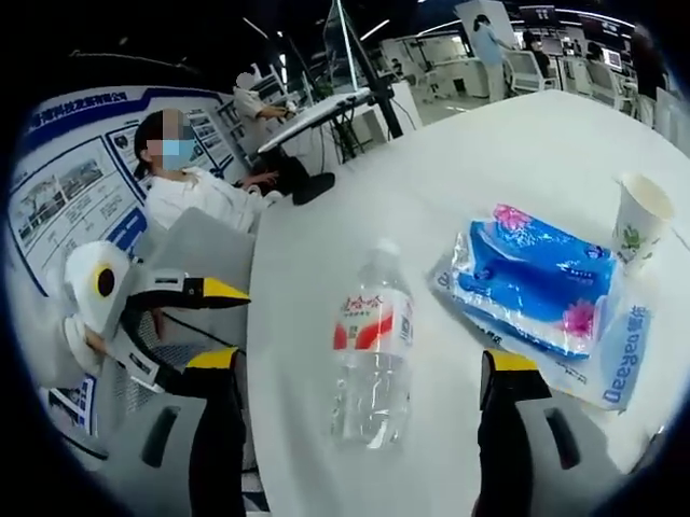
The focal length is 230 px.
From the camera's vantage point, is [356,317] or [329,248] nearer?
[356,317]

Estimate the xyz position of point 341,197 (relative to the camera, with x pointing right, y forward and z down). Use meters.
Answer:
(-0.029, 0.398, -0.096)

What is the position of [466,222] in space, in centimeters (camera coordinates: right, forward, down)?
(12.4, 23.8, -3.3)

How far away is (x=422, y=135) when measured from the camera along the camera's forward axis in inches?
18.75

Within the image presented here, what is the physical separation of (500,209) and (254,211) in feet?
2.828

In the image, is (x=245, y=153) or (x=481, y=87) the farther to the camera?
(x=245, y=153)

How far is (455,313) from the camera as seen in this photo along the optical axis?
0.174 metres

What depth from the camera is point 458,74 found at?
118.66 inches

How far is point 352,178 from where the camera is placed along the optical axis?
1.433ft

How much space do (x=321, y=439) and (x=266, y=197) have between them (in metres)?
1.030

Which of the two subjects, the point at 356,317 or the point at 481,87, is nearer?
the point at 356,317

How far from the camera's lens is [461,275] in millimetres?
164

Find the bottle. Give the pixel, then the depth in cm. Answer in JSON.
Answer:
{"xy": [372, 353], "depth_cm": 12.6}

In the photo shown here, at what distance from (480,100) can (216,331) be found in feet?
14.586

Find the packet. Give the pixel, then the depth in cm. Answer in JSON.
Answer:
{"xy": [534, 285], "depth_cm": 12.9}

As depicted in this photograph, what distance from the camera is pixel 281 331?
0.237 metres

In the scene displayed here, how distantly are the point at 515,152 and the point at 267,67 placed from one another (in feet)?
16.658

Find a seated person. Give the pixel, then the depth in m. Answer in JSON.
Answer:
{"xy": [189, 199], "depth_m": 0.571}

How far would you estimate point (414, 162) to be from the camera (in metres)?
0.387

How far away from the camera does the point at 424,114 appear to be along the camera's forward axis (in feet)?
10.218
